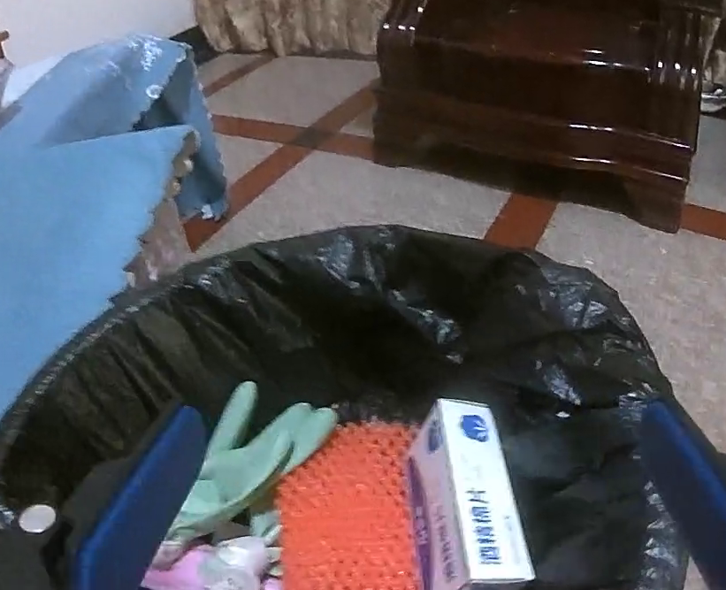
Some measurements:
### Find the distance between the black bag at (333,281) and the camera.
The distance between the camera and the black bag at (333,281) comes out to 32.6 cm.

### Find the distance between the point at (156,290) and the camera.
The distance between the camera and the point at (156,290) comes out to 32.7 cm.

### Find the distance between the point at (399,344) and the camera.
The distance between the camera and the point at (399,344) comes out to 33.5 cm.

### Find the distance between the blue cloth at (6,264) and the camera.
The distance between the camera and the blue cloth at (6,264) comes out to 42.7 cm.

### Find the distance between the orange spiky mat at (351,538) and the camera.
The distance between the camera and the orange spiky mat at (351,538) comes out to 26.6 cm.

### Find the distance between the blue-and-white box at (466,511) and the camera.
The distance between the camera and the blue-and-white box at (466,511) comes out to 22.8 cm.

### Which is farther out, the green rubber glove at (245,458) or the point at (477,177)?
Of the green rubber glove at (245,458) and the point at (477,177), the more remote from the camera is the point at (477,177).

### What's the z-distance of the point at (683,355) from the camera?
The point at (683,355) is at a depth of 84.0 cm.

